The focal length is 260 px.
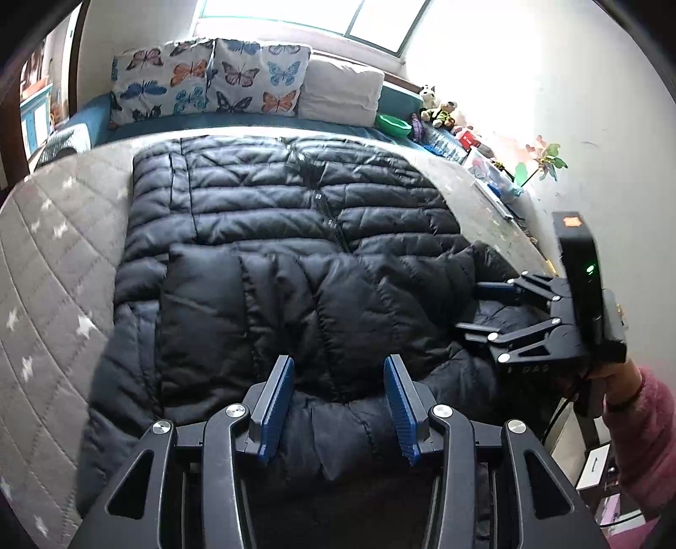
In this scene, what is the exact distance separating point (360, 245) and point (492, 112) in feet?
7.665

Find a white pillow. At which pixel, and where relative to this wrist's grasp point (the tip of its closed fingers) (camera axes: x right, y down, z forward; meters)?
(342, 91), offset (0.021, -1.512, 1.354)

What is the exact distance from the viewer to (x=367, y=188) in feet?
1.147

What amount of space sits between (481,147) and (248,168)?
2.116m

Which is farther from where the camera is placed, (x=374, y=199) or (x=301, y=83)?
(x=301, y=83)

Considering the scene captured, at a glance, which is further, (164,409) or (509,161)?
(509,161)

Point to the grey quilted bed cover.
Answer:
(51, 262)

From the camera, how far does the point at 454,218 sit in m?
0.399

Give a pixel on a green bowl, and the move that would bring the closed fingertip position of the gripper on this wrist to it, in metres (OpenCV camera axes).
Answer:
(393, 123), offset (0.435, -1.404, 1.623)

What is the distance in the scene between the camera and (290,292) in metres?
0.156

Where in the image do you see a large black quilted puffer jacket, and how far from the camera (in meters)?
[275, 237], 0.242 meters

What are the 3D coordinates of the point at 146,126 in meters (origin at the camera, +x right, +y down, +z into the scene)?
(-1.122, -0.967, 0.948)

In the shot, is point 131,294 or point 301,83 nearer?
point 131,294

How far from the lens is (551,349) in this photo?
159 mm

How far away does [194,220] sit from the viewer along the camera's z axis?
0.213 metres

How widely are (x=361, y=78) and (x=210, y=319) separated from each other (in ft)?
6.944

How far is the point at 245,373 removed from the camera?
12.6 cm

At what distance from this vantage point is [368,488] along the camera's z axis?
11.5 cm

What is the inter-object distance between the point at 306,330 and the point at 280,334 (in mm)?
15

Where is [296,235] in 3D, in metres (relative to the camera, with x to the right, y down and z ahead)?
(-0.043, -0.057, 0.255)

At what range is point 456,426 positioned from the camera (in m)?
0.067
